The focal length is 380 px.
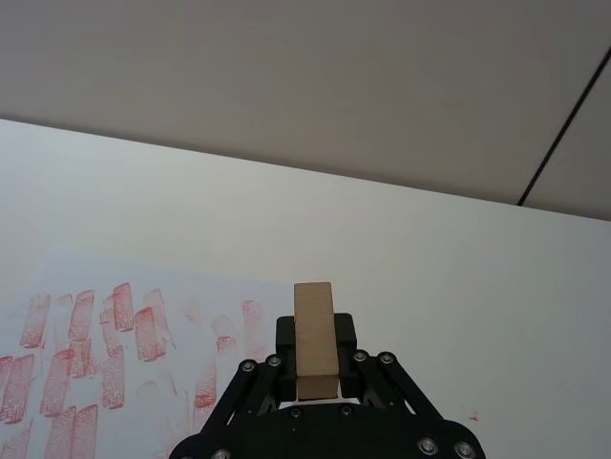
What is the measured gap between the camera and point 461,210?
35.5 centimetres

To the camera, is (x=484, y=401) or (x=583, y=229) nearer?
(x=484, y=401)

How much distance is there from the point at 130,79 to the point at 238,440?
1.181ft

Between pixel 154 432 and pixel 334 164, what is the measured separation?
275 mm

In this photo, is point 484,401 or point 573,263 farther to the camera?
point 573,263

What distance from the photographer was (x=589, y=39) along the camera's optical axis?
0.862ft

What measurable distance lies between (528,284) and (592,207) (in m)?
0.13

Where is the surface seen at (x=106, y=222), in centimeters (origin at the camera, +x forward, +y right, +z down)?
(32.7, -17.2, -0.7)

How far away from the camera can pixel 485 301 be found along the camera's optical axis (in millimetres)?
291

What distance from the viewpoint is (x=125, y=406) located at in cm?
22.5

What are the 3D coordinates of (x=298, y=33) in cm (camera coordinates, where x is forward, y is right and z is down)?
(30.1, -0.4, -15.7)

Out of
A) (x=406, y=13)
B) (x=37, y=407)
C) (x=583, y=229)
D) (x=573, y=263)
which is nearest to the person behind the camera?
(x=37, y=407)

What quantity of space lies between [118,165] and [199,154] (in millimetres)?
80

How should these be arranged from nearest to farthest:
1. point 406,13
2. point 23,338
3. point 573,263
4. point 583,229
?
point 23,338
point 406,13
point 573,263
point 583,229

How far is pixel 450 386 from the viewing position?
24.6 centimetres

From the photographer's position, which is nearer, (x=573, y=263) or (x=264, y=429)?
(x=264, y=429)

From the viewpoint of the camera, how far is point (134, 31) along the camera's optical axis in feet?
1.07

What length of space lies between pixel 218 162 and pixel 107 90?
13.0 centimetres

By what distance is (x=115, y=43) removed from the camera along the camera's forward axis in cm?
33.8

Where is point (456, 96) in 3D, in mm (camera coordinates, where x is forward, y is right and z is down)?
(309, 127, -111)

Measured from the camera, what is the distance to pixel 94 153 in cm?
39.0

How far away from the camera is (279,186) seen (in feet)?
1.20

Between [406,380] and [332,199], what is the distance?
231 mm
